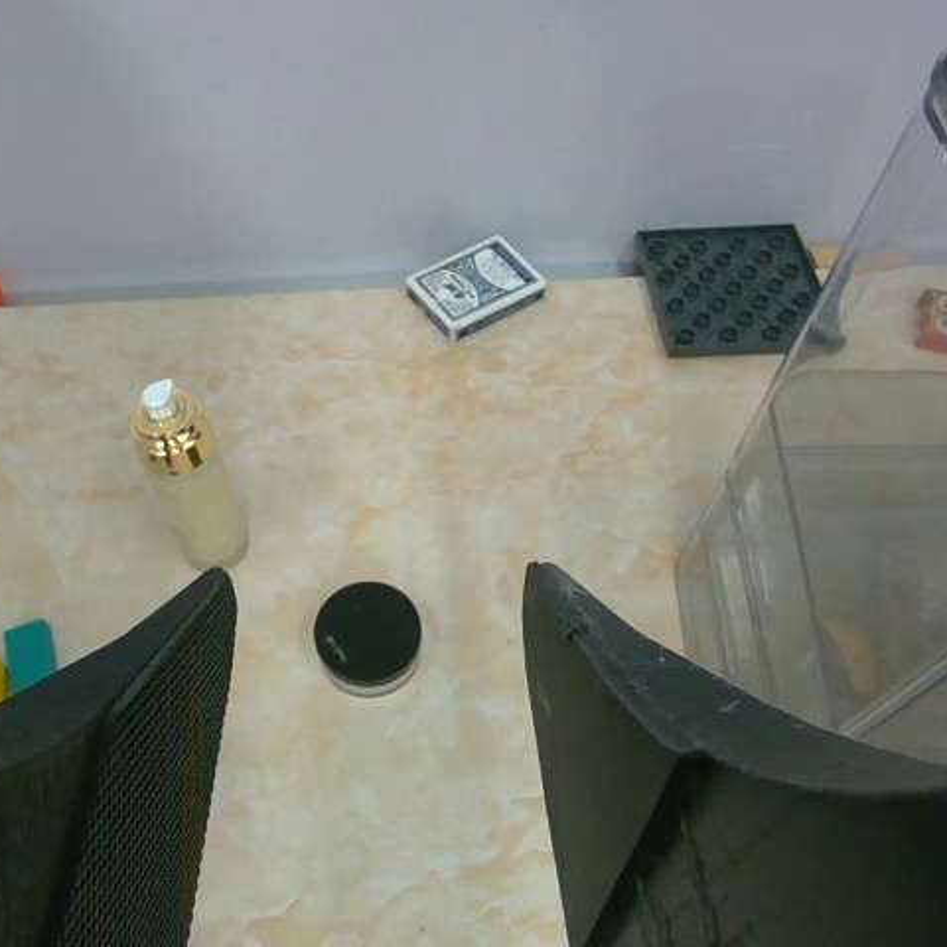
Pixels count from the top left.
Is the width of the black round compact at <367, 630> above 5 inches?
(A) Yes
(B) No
(B) No

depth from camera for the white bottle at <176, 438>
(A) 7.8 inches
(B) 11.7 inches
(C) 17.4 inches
(C) 17.4 inches

